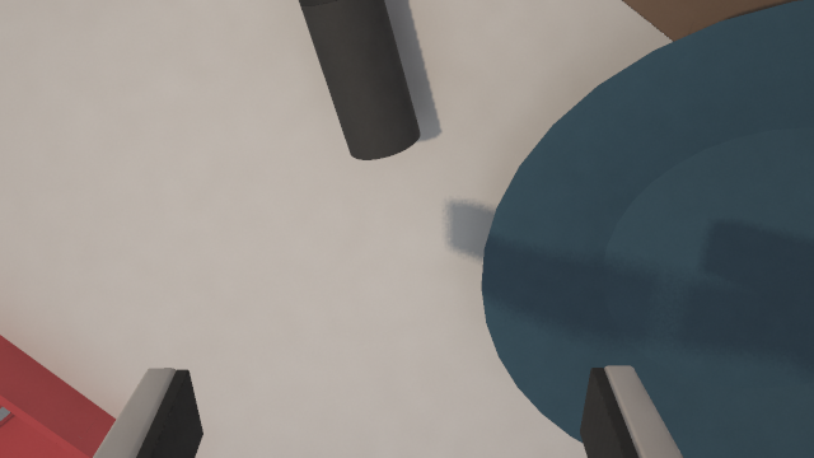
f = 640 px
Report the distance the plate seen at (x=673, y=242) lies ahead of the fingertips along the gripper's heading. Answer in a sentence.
The forward distance from the fingertips along the approach axis to the plate seen at (x=673, y=242) is 3.1 inches.
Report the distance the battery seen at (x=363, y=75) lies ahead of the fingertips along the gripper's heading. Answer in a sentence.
The forward distance from the fingertips along the approach axis to the battery seen at (x=363, y=75) is 3.0 inches.
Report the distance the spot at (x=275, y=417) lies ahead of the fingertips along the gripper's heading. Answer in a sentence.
The forward distance from the fingertips along the approach axis to the spot at (x=275, y=417) is 4.6 inches.
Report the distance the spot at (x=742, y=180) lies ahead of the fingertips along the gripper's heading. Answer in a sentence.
The forward distance from the fingertips along the approach axis to the spot at (x=742, y=180) is 2.9 inches.
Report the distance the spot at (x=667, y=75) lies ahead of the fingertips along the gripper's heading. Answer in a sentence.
The forward distance from the fingertips along the approach axis to the spot at (x=667, y=75) is 2.6 inches.
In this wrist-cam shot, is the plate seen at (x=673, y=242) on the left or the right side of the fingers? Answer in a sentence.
With respect to the fingers, the plate seen at (x=673, y=242) is located on the right.
